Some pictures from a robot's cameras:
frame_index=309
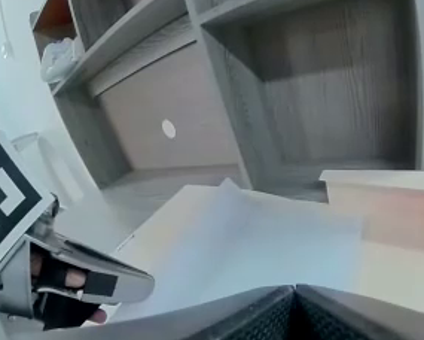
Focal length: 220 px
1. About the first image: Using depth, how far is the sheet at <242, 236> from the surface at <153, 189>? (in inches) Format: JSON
{"result_in": 13.8}
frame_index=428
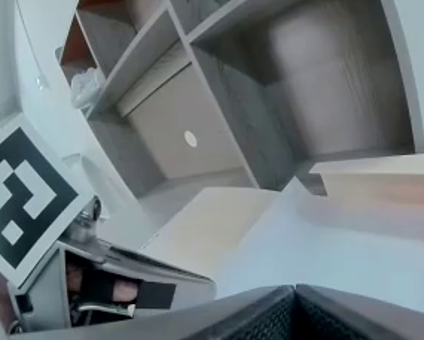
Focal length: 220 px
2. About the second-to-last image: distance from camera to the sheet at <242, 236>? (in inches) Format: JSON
{"result_in": 11.2}
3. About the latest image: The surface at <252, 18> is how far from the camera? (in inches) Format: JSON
{"result_in": 11.7}
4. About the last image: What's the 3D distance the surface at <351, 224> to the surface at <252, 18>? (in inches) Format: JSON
{"result_in": 12.5}
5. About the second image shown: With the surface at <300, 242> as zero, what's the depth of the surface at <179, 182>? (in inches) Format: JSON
{"result_in": 20.8}
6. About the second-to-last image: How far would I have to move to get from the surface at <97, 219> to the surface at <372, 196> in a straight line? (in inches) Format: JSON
{"result_in": 23.4}
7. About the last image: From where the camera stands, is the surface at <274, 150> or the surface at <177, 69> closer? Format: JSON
{"result": "surface at <274, 150>"}
